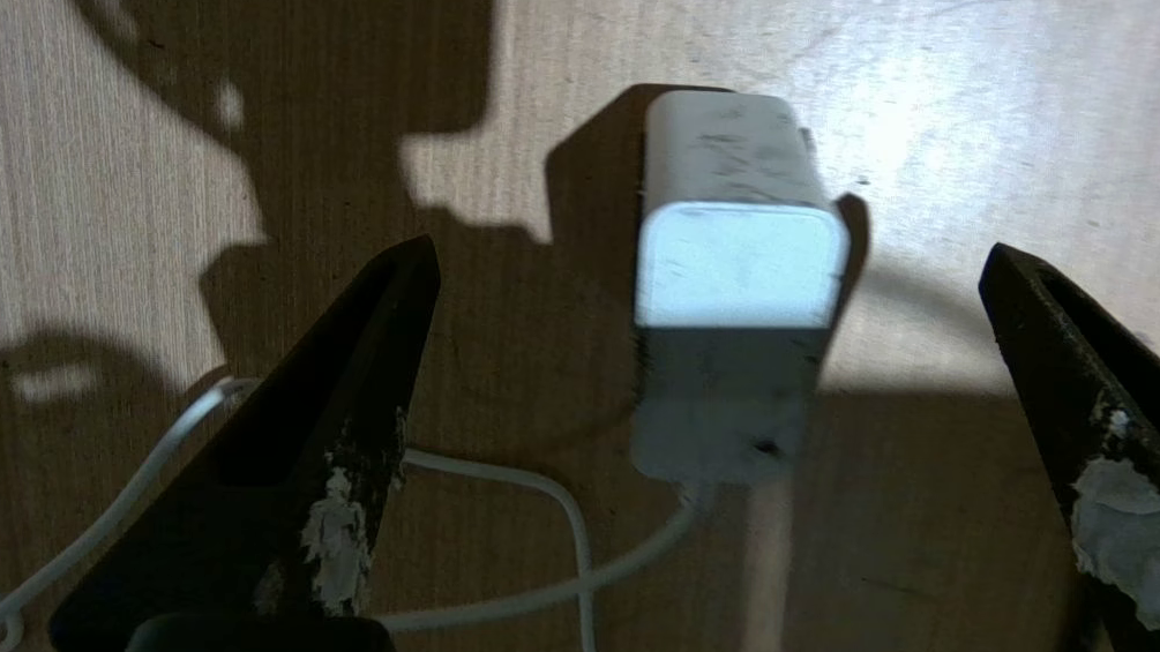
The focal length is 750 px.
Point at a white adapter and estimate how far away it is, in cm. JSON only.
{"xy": [742, 240], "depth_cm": 11.3}
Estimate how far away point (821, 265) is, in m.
0.115
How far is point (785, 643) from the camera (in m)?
0.207
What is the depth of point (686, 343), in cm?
12.3
